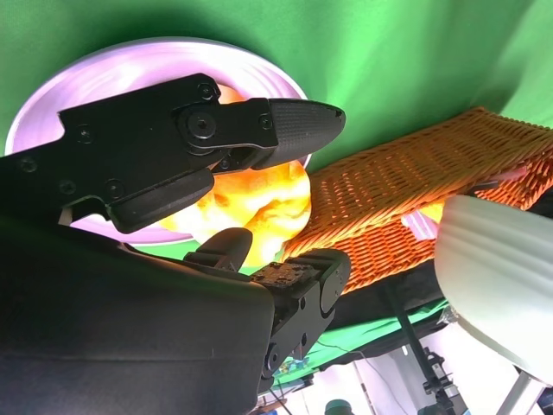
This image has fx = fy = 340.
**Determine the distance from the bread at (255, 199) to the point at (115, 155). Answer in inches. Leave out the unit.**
6.1

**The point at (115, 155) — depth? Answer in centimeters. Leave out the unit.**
7.0

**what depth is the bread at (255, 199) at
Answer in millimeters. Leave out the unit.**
225

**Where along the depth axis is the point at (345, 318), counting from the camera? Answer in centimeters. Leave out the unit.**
84.0

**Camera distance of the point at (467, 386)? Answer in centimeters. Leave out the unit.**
170.6

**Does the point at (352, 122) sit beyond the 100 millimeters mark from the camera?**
yep

